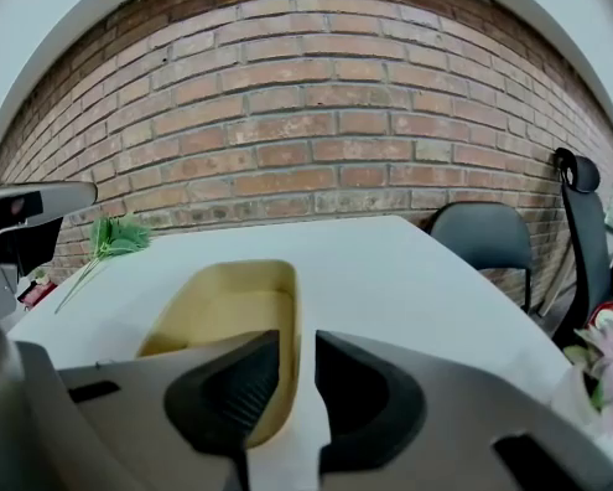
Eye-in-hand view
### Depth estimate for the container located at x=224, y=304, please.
18.4 cm.

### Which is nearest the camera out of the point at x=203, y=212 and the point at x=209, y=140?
The point at x=209, y=140.

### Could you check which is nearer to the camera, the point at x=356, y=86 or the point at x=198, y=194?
The point at x=356, y=86.

